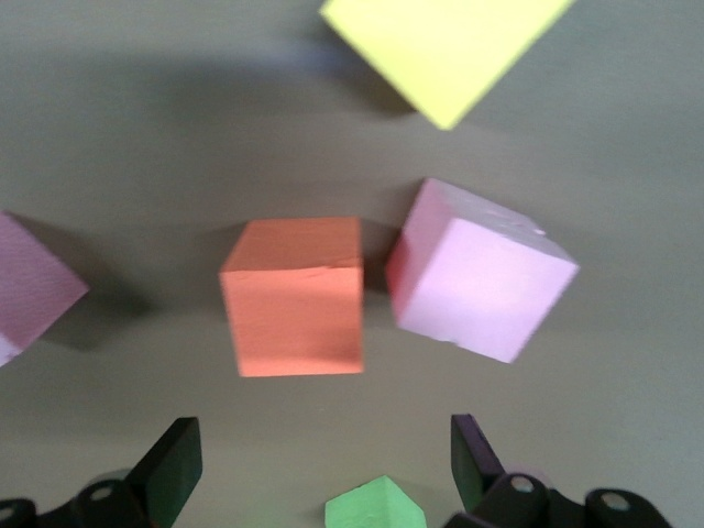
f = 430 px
If the arm carries something sideways from the pink cube located at (477,275) to the orange block located at (292,272), which direction does it move across the picture, right or left?
Answer:
Left
Going straight to the yellow block located at (441,52) from the orange block located at (292,272), does the wrist move toward the image's left or right side?
Answer:
Right
